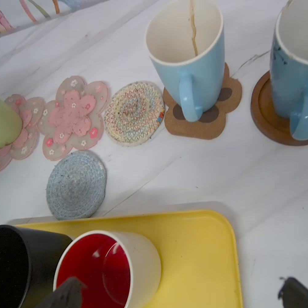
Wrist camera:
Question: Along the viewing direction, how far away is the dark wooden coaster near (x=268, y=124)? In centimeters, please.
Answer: 26.1 centimeters

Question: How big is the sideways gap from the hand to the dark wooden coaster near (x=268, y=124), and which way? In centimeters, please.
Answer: 11.7 centimeters to the right

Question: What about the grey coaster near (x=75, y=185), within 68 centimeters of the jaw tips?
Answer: yes

